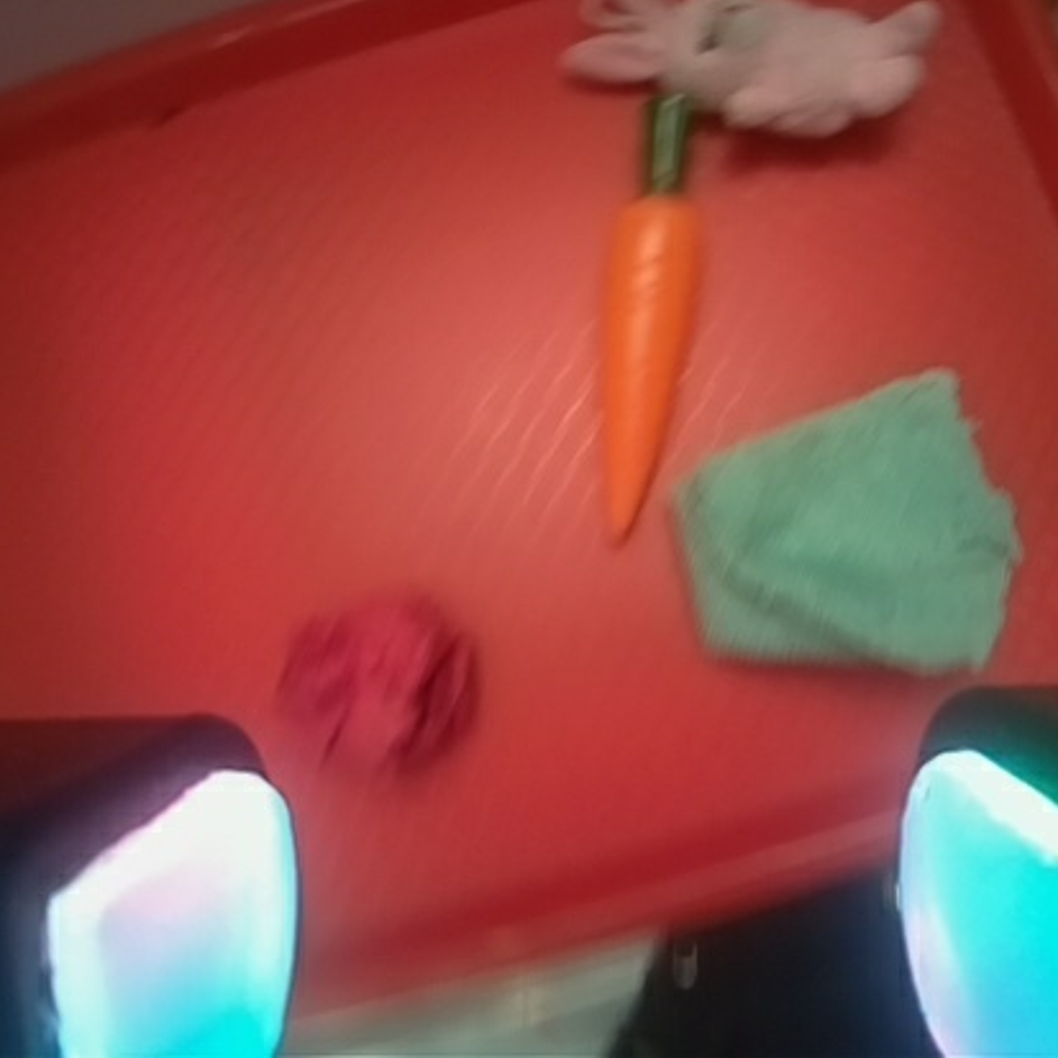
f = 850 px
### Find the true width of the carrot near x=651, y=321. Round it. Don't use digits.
Three centimetres

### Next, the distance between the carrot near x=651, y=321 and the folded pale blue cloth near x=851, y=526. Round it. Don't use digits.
Eight centimetres

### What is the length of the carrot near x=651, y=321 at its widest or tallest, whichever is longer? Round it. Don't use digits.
Thirteen centimetres

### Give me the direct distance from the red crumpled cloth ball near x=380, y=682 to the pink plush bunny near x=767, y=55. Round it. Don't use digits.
Twenty-one centimetres

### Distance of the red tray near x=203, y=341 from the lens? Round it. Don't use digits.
Twenty-seven centimetres

